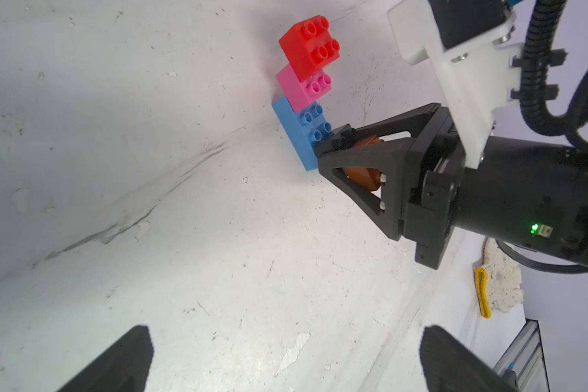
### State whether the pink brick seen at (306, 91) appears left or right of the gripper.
right

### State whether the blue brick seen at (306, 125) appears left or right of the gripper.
right

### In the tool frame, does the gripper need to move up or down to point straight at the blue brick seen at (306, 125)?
up

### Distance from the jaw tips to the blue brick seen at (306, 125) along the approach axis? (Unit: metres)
0.165

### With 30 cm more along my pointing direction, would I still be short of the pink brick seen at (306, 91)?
no

